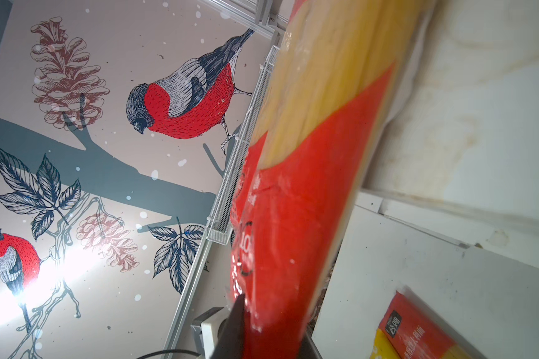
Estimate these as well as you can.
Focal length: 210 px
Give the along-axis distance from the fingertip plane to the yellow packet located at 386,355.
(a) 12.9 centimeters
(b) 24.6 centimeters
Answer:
(a) 12.9 centimeters
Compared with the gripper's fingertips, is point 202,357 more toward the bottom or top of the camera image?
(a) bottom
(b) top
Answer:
(a) bottom
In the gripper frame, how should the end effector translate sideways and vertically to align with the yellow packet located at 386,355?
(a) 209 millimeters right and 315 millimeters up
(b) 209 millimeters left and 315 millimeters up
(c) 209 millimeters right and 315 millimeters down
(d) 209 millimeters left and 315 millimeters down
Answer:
(c) 209 millimeters right and 315 millimeters down
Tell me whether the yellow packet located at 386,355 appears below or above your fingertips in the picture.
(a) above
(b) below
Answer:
(b) below
